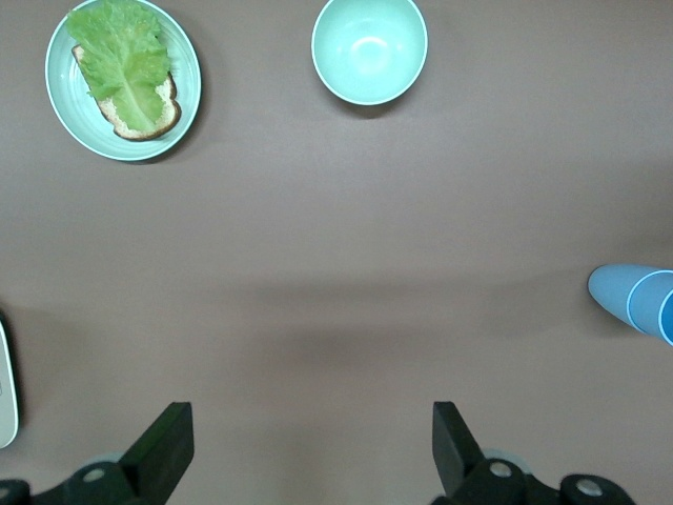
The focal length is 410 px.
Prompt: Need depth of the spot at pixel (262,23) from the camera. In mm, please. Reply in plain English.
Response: 521 mm, roughly.

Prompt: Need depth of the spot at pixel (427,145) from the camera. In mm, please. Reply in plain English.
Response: 540 mm, roughly.

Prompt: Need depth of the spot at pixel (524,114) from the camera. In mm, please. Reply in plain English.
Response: 529 mm, roughly.

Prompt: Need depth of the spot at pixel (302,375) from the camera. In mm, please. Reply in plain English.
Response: 605 mm, roughly.

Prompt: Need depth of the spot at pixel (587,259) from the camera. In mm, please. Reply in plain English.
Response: 560 mm, roughly.

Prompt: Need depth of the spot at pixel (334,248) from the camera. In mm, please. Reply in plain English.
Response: 569 mm, roughly.

